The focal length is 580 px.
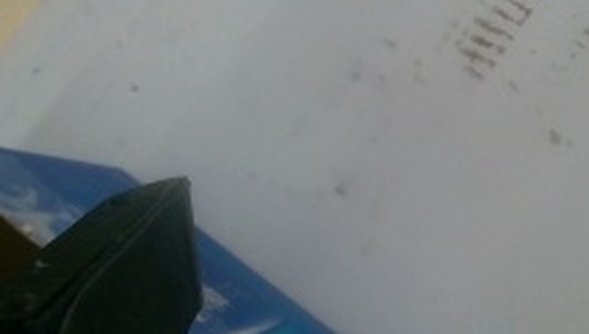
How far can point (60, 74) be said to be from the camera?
1.396 feet

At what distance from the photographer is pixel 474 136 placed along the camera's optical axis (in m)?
0.367

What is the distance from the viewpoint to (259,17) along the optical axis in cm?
40.3

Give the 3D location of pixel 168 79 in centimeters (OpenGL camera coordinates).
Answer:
(-8.2, 5.9, -41.1)

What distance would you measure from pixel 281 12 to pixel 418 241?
0.179m

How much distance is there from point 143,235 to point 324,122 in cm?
31.0

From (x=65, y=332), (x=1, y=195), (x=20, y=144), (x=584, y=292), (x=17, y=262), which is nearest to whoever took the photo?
(x=65, y=332)

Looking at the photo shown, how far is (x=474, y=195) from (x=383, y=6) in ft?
0.460

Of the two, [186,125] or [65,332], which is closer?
[65,332]

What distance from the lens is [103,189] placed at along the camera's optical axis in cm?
33.3

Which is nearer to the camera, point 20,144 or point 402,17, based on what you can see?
point 402,17

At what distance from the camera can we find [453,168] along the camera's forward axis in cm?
36.8

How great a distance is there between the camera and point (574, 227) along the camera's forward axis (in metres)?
0.349

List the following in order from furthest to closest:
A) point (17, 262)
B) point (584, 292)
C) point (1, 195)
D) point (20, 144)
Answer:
point (20, 144) > point (17, 262) > point (584, 292) > point (1, 195)

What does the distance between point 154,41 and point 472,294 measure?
27.0 centimetres

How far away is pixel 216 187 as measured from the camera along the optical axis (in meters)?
0.397

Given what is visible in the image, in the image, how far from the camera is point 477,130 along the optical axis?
36.7 cm

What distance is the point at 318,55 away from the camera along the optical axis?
39.2 cm

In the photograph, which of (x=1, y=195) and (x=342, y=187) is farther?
(x=342, y=187)

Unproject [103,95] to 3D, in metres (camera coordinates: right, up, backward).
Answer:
(-0.125, 0.048, -0.418)

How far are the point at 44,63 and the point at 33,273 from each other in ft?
1.282

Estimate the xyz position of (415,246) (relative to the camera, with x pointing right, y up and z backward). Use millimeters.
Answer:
(78, -51, -368)

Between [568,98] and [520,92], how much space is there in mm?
32
